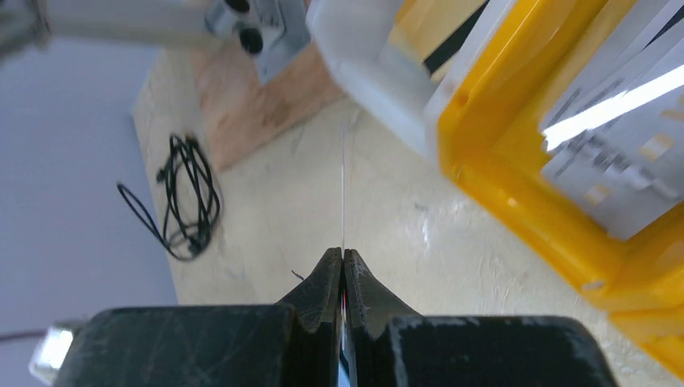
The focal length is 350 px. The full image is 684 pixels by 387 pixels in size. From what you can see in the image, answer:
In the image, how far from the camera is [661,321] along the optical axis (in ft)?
0.458

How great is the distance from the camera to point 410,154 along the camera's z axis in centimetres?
29.7

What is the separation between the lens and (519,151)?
0.227 m

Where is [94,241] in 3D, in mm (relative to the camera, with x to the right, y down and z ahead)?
(-532, 90, 725)

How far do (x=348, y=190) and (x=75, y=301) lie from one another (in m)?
0.656

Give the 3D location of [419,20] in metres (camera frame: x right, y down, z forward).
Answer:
(0.048, -0.122, 0.239)

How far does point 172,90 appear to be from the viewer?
2.072 feet

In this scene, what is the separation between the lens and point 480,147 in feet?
0.718

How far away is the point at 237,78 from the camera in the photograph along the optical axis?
445mm

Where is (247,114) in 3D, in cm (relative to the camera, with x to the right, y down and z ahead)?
(-12.8, -10.6, 44.2)

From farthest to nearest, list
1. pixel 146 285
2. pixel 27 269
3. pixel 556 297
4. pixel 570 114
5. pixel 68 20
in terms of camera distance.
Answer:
pixel 146 285 > pixel 27 269 > pixel 68 20 > pixel 556 297 > pixel 570 114

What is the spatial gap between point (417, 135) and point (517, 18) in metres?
0.095

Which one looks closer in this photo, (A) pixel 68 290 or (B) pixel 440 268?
(B) pixel 440 268

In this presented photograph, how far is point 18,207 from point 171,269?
29.8 cm

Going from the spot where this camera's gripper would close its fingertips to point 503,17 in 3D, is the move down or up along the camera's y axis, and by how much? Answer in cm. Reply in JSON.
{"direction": "up", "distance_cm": 10.4}

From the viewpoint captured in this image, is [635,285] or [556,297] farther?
[556,297]

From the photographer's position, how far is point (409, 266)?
31.2 cm

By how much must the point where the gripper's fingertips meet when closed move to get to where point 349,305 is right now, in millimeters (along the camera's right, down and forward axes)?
(2, 0, -62)

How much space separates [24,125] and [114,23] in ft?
2.080

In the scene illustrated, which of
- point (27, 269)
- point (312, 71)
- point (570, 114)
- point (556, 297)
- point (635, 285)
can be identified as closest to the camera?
point (635, 285)

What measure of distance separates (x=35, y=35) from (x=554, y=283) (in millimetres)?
402

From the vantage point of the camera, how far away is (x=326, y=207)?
1.246ft

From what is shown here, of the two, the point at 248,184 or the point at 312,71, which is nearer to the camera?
the point at 312,71

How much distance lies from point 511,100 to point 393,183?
0.135 metres

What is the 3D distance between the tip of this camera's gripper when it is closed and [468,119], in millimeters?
96

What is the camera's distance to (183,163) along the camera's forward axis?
60.3 centimetres

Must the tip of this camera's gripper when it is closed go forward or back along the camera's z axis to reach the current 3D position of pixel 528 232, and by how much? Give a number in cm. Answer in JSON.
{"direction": "forward", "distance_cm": 4.8}
